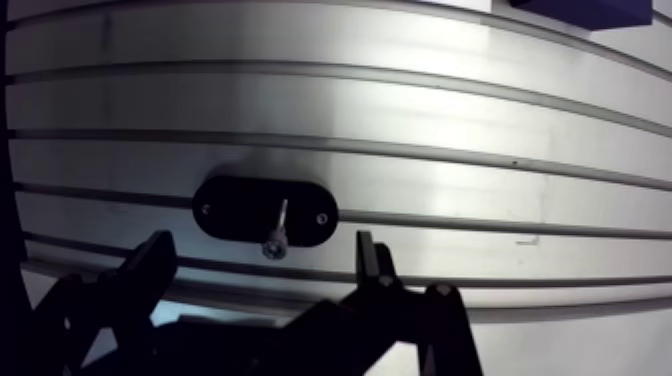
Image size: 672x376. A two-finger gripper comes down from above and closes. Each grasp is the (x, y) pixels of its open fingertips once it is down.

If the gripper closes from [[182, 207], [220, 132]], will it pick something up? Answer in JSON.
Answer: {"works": false, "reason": "slips"}

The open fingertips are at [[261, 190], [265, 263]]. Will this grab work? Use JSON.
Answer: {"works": true}

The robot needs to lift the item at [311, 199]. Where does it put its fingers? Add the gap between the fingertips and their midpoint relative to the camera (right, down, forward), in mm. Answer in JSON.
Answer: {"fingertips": [[245, 256], [285, 175]], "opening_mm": 65, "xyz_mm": [-44, 13, 248]}

